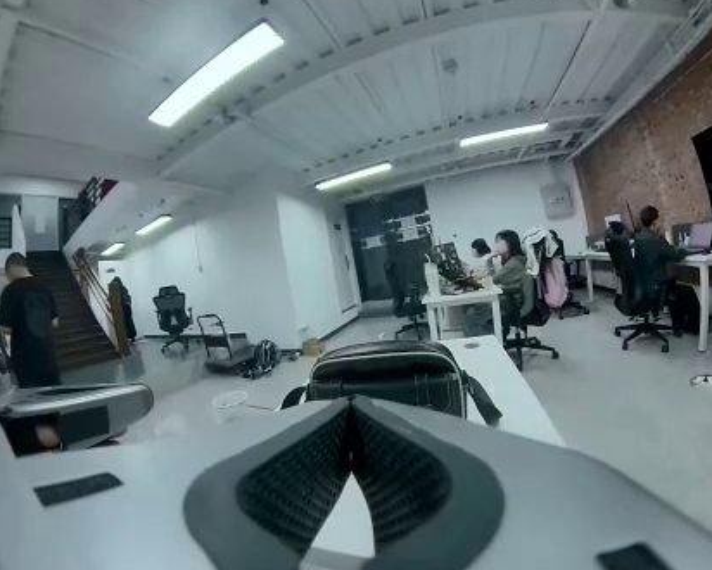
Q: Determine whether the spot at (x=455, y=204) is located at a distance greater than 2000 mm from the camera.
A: yep
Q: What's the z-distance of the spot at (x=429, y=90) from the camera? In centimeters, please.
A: 240.0
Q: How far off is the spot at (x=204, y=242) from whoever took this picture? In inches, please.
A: 163.9
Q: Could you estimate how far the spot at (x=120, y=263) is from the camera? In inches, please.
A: 207.1
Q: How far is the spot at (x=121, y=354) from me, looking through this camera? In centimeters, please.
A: 366.1
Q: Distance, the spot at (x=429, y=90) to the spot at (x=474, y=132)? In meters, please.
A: 1.100
